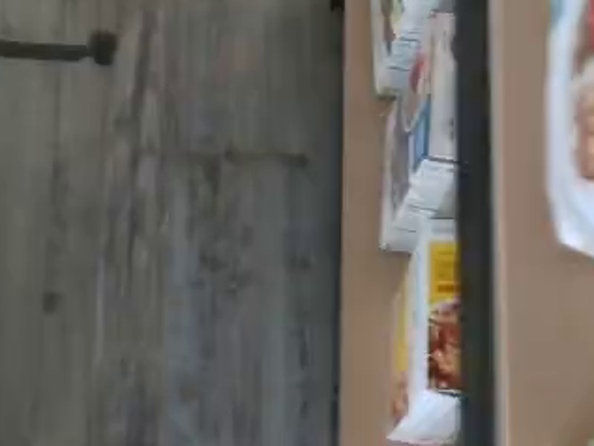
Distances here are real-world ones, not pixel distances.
Between the spot at pixel column 105, row 42 and the spot at pixel column 244, row 218, how far is it? ~23.5 cm
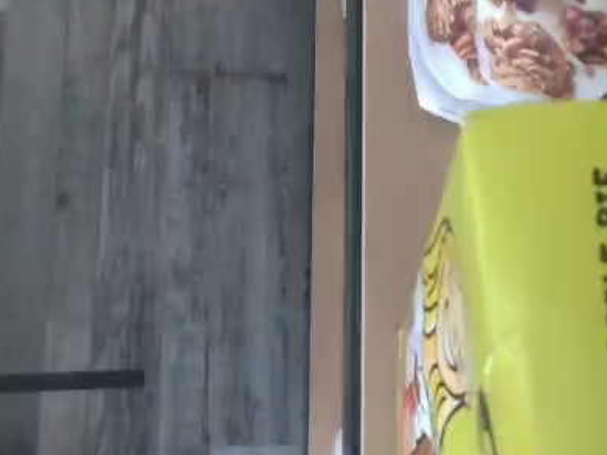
Between the spot at pixel column 84, row 370 and the spot at pixel column 162, row 64, how far is it? ~35.5 cm
